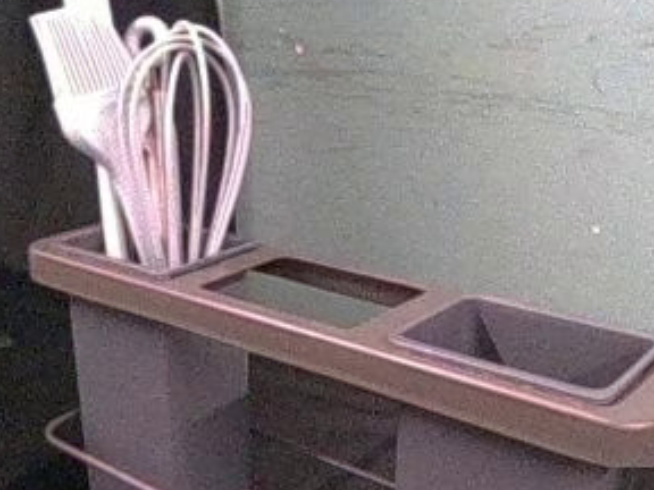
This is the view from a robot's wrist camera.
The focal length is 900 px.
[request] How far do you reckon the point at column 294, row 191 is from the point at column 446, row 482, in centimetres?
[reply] About 72 centimetres.
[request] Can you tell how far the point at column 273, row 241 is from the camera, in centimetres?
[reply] About 99 centimetres.
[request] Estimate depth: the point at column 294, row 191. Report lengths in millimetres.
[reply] About 957 millimetres.
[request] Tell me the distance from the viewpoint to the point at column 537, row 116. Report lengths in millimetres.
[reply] About 793 millimetres.
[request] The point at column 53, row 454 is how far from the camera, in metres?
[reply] About 0.49 metres.
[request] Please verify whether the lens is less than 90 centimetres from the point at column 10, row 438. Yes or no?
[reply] Yes.
